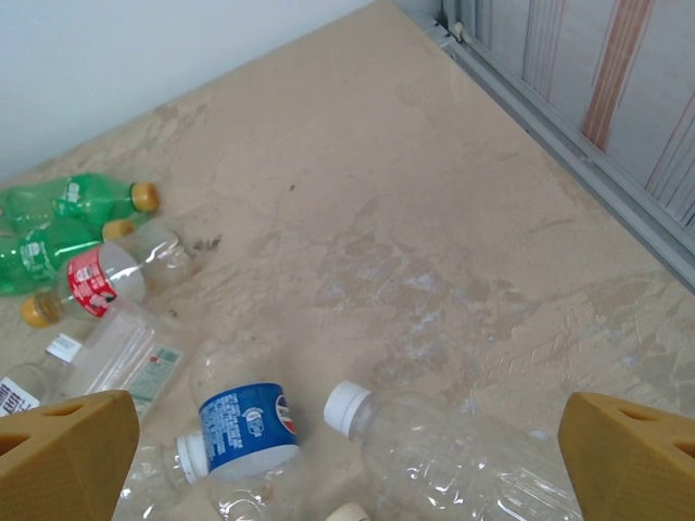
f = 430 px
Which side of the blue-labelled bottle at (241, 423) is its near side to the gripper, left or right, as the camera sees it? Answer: Right.
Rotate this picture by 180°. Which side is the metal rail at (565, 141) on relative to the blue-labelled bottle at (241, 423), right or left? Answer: Left.
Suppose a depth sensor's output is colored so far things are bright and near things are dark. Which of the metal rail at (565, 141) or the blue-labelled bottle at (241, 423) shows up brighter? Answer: The metal rail.
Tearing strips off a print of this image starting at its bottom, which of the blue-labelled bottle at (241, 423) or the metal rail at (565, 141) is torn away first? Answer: The blue-labelled bottle.
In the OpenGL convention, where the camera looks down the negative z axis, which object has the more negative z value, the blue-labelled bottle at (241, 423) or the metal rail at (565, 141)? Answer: The metal rail.
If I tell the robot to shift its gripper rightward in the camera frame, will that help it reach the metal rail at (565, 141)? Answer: Yes.
